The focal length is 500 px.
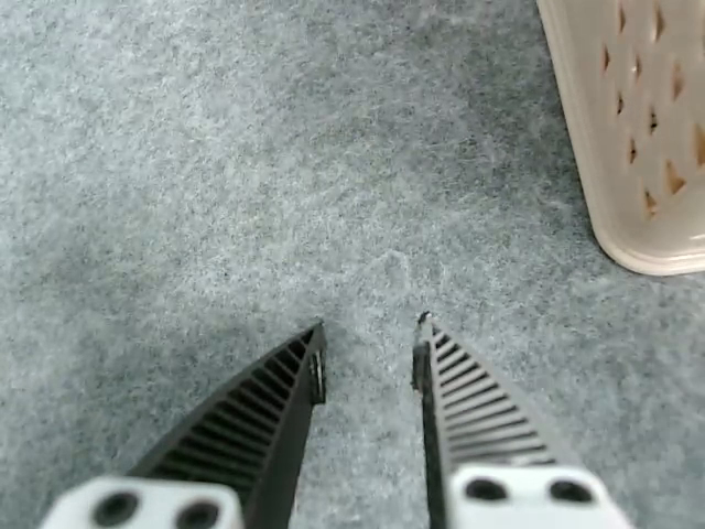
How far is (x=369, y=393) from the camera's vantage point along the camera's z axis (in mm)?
162

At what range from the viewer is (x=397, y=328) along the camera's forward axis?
0.548 feet

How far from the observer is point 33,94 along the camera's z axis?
0.757 feet

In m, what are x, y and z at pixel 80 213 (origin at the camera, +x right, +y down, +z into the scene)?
(-0.112, -0.021, 0.206)

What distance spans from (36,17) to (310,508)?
26.0 centimetres

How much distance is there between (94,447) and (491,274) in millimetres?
151

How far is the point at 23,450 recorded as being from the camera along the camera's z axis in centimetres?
18.1

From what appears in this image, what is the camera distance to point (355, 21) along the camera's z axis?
20.7 centimetres

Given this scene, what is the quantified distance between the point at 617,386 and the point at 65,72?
259mm

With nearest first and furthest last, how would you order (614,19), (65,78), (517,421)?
1. (517,421)
2. (614,19)
3. (65,78)

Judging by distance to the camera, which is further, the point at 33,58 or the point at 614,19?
the point at 33,58

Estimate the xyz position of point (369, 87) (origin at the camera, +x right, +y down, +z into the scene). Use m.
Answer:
(0.007, -0.069, 0.197)

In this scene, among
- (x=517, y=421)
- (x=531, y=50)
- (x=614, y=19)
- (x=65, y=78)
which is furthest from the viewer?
(x=65, y=78)

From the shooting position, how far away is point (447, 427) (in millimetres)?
86

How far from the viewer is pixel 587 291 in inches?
6.27

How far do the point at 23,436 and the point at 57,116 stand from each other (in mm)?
137

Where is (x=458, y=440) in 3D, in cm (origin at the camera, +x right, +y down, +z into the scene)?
(1.8, 2.9, 8.3)

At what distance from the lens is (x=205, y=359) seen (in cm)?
17.7

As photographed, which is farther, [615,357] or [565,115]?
[565,115]

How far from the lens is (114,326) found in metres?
0.19

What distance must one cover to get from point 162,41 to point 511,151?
161mm

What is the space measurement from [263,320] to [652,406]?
125 millimetres

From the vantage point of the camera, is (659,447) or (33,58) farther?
(33,58)
